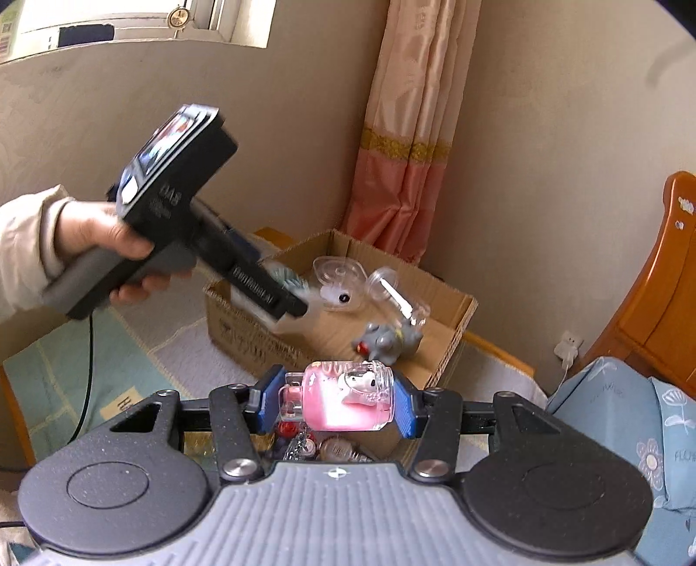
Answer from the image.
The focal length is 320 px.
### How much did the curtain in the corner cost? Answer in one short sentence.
I can't tell what the curtain cost from a photo.

### Say which is more distant from the camera: the box at column 244, row 331 or the spot at column 417, row 398.
the box at column 244, row 331

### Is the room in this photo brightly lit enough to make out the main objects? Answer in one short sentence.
Yes, there is enough light to see the main objects clearly.

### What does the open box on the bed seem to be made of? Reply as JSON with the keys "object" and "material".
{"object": "open box", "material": "cardboard"}

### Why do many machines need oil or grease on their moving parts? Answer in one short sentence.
Oil or grease reduces friction and wear between the moving parts.

### Guess how far the spot at column 503, row 296 is from the lens.
41.4 inches

### The spot at column 344, row 399: more than 2 inches from the lens or not? Return a boolean.
true

### Okay, the spot at column 152, row 369 versus the spot at column 284, row 60: which one's closer to the camera?
the spot at column 152, row 369

